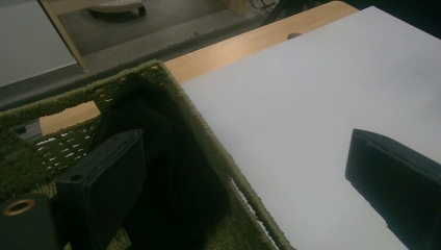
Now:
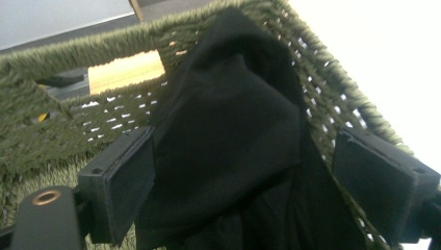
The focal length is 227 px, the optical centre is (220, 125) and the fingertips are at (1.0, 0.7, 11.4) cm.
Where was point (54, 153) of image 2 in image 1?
[19, 182]
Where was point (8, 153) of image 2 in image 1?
out of view
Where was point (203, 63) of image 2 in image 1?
[117, 105]
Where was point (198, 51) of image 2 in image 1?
[116, 99]
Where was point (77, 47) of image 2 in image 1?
[41, 105]
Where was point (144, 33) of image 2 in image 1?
[83, 92]
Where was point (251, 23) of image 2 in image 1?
[144, 80]
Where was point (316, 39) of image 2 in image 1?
[178, 85]
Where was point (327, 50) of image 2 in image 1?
[182, 90]
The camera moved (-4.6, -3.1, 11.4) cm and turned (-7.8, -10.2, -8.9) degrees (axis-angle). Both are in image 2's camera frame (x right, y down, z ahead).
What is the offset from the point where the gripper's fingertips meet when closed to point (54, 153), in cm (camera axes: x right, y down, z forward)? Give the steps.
Same point in image 1: (19, 182)
Lens distortion: small
With the camera's turn undone = (19, 182) rotated by (7.8, 10.2, 8.9) degrees = (81, 121)
Disparity in y = 121 - 153 = -32 px
Pixels from centre = 121 - 125 = -4 px
Depth = (focal length * move down - pixels from centre * move ahead) / disparity = (227 * (-3.1) - (-4) * 11.4) / (-32) = (-703.7 - (-45.6)) / (-32) = -658.1 / (-32) = 20.6 cm
Right of the camera ~ -15.3 cm
Down from the camera ~ 2.6 cm
From the fingertips = (right, down, depth) - fingertips = (-15.3, 2.6, 20.6) - (1.0, 0.7, 11.4) = (-16.3, 1.9, 9.2) cm
Would closing now pinch that exact spot? no
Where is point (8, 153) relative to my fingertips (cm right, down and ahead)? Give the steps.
Same point in image 1: out of view, so can't triangulate
Depth by eye ~ 18.5 cm
Right of the camera ~ -17.5 cm
Down from the camera ~ 2.3 cm
From the fingertips = (right, down, depth) - fingertips = (-17.5, 2.3, 18.5) - (1.0, 0.7, 11.4) = (-18.5, 1.6, 7.1) cm
Would closing now pinch that exact spot? no
